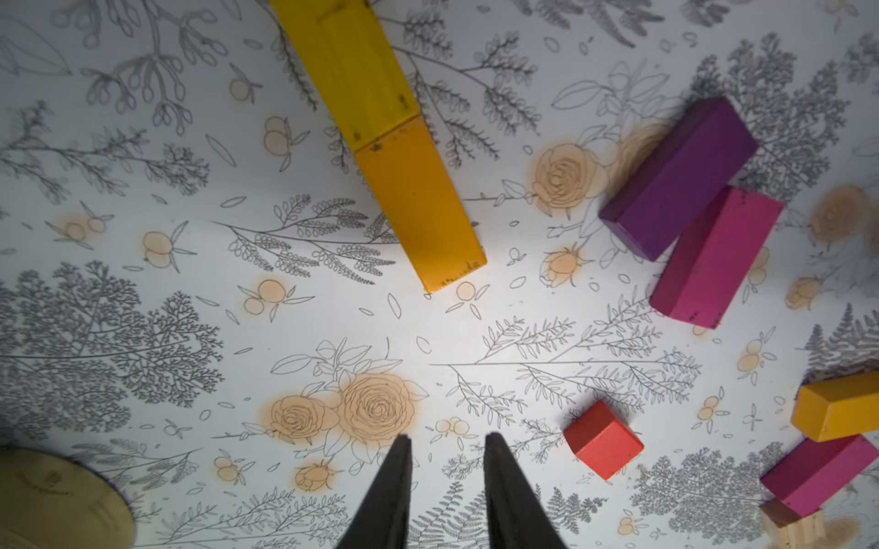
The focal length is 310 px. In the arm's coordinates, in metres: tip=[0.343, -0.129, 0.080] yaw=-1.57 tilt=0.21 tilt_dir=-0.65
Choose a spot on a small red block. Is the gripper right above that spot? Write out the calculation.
Small red block: pixel (603, 440)
Spot straight below the gripper: (428, 340)
Error right in the picture ≈ 0.092 m
Error up in the picture ≈ -0.055 m
Picture right, in the arm's axes = (cos(yaw), sin(yaw)) = (cos(-1.57), sin(-1.57)) = (0.001, -1.000)
Picture up, in the arm's axes = (-sin(yaw), cos(yaw)) = (1.000, 0.001)
Move = error right × picture right + error up × picture up = 0.092 × (0.001, -1.000) + (-0.055) × (1.000, 0.001) = (-0.055, -0.092) m
Goal = tip + move = (0.343, -0.129) + (-0.055, -0.092) = (0.288, -0.221) m
Length of the move = √((-0.055)² + (-0.092)²) = 0.107 m
Lined up (within 0.02 m)? 0.107 ≥ 0.02, so no
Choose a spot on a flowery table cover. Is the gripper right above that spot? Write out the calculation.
Flowery table cover: pixel (475, 323)
Spot straight below the gripper: (428, 340)
Error right in the picture ≈ 0.024 m
Error up in the picture ≈ 0.008 m
Picture right, in the arm's axes = (cos(yaw), sin(yaw)) = (cos(-1.57), sin(-1.57)) = (0.001, -1.000)
Picture up, in the arm's axes = (-sin(yaw), cos(yaw)) = (1.000, 0.001)
Move = error right × picture right + error up × picture up = 0.024 × (0.001, -1.000) + 0.008 × (1.000, 0.001) = (0.008, -0.024) m
Goal = tip + move = (0.343, -0.129) + (0.008, -0.024) = (0.351, -0.153) m
Length of the move = √(0.008² + (-0.024)²) = 0.025 m
Lined up (within 0.02 m)? 0.025 ≥ 0.02, so no
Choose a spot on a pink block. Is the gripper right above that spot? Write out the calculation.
Pink block: pixel (713, 256)
Spot straight below the gripper: (428, 340)
Error right in the picture ≈ 0.128 m
Error up in the picture ≈ 0.041 m
Picture right, in the arm's axes = (cos(yaw), sin(yaw)) = (cos(-1.57), sin(-1.57)) = (0.001, -1.000)
Picture up, in the arm's axes = (-sin(yaw), cos(yaw)) = (1.000, 0.001)
Move = error right × picture right + error up × picture up = 0.128 × (0.001, -1.000) + 0.041 × (1.000, 0.001) = (0.041, -0.128) m
Goal = tip + move = (0.343, -0.129) + (0.041, -0.128) = (0.384, -0.257) m
Length of the move = √(0.041² + (-0.128)²) = 0.134 m
Lined up (within 0.02 m)? 0.134 ≥ 0.02, so no
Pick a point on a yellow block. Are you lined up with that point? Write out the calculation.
Yellow block: pixel (352, 71)
Spot straight below the gripper: (428, 340)
Error right in the picture ≈ -0.025 m
Error up in the picture ≈ 0.107 m
Picture right, in the arm's axes = (cos(yaw), sin(yaw)) = (cos(-1.57), sin(-1.57)) = (0.001, -1.000)
Picture up, in the arm's axes = (-sin(yaw), cos(yaw)) = (1.000, 0.001)
Move = error right × picture right + error up × picture up = -0.025 × (0.001, -1.000) + 0.107 × (1.000, 0.001) = (0.107, 0.025) m
Goal = tip + move = (0.343, -0.129) + (0.107, 0.025) = (0.450, -0.104) m
Length of the move = √(0.107² + 0.025²) = 0.110 m
Lined up (within 0.02 m)? 0.110 ≥ 0.02, so no
